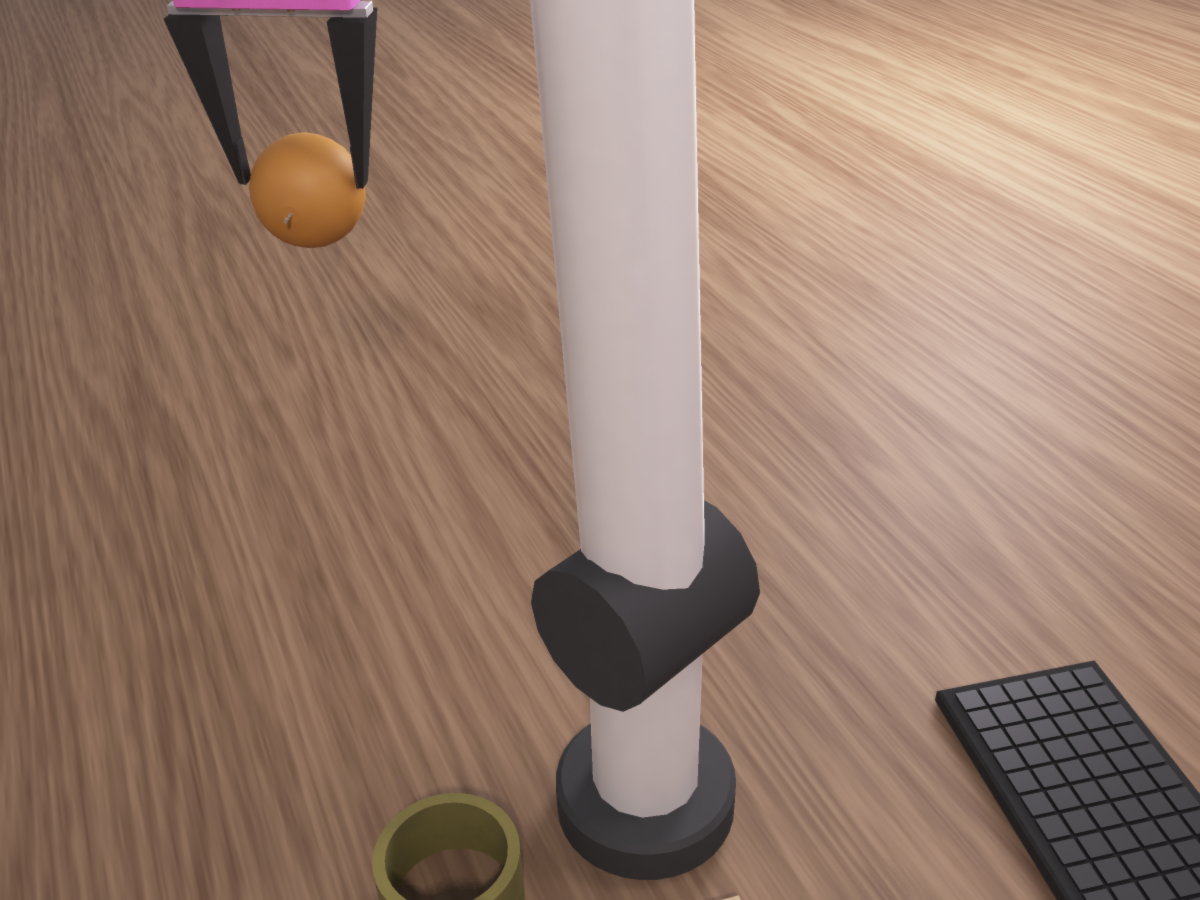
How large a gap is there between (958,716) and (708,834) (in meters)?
0.220

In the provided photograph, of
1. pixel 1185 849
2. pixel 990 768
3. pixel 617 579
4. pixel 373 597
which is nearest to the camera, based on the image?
pixel 617 579

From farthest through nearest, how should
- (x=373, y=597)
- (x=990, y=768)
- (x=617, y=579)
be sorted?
1. (x=373, y=597)
2. (x=990, y=768)
3. (x=617, y=579)

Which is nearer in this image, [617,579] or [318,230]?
[617,579]

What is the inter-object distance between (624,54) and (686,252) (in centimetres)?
10.1

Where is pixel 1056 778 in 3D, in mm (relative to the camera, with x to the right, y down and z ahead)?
(311, 224, 803)

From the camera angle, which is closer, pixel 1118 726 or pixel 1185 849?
pixel 1185 849

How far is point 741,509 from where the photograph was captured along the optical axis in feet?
3.530

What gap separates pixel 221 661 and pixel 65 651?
0.130 m

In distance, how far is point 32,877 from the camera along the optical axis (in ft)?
2.547

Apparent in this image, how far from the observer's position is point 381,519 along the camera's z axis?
3.529ft

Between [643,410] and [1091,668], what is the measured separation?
0.493 m

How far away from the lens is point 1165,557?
1010 millimetres

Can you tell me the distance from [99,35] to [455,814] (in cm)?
211.7

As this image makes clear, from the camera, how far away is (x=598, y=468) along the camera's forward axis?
0.613 m

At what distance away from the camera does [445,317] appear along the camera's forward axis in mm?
1381

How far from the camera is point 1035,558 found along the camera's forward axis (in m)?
1.012

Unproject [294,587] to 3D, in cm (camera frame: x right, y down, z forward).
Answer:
(-26.0, 11.7, 100.3)

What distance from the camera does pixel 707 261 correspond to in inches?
58.44

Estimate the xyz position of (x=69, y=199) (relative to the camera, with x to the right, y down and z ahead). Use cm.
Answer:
(-76.1, -35.9, 168.8)

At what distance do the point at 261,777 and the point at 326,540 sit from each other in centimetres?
26.2

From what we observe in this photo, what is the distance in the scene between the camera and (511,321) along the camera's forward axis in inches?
53.94
